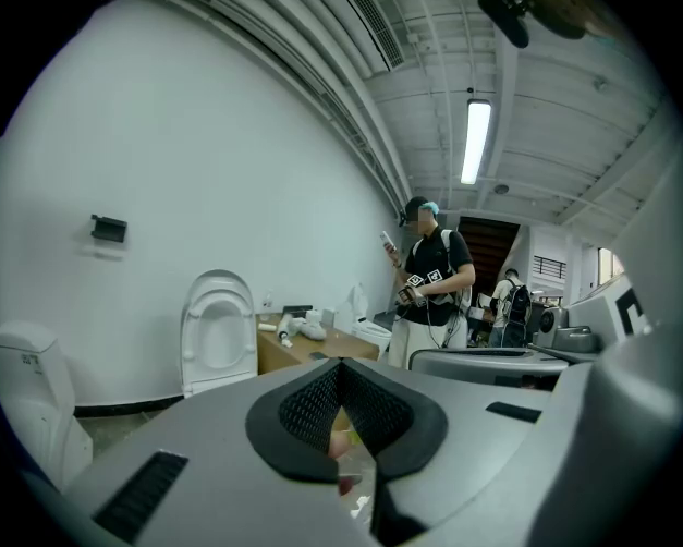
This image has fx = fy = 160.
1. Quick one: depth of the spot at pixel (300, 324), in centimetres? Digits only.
103.5
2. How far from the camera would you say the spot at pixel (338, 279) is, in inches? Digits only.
75.5
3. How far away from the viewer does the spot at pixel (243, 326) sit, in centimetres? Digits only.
75.1
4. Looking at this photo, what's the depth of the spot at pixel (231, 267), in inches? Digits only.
35.8
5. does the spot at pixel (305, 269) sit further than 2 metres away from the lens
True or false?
False.
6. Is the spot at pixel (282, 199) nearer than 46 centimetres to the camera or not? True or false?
False.
